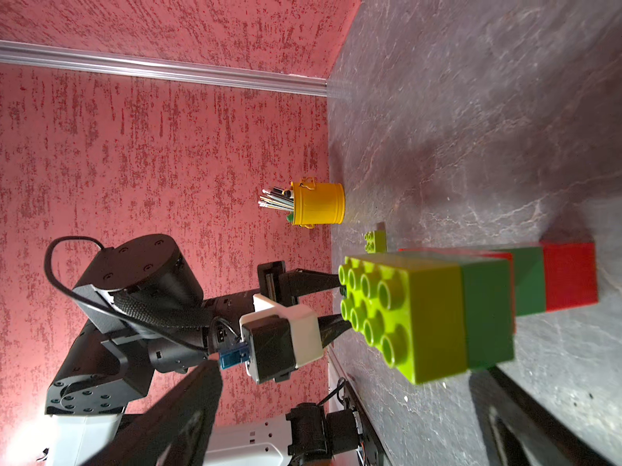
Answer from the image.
TCP correction for the lime brick at (404, 306) ... right by 0.8 in, up by 1.1 in
